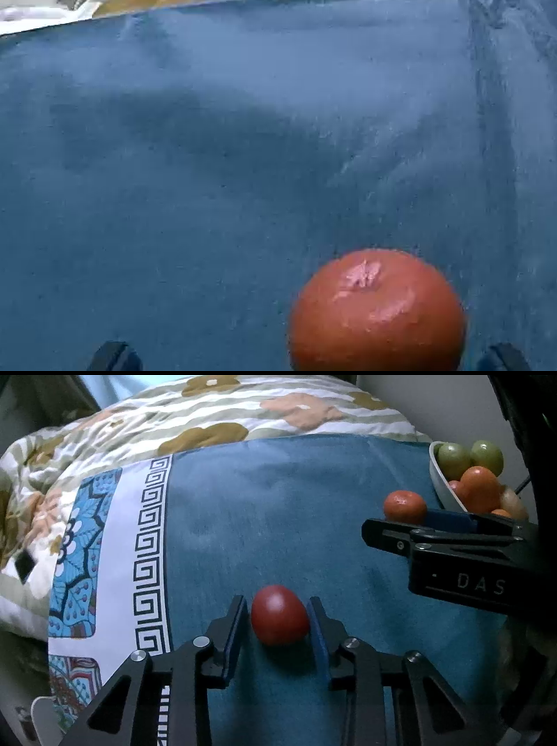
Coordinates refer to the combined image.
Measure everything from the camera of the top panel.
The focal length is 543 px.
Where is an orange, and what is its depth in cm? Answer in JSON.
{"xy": [376, 331], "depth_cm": 10.1}
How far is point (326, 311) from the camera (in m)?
0.107
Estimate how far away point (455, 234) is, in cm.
14.0
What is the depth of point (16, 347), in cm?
14.7
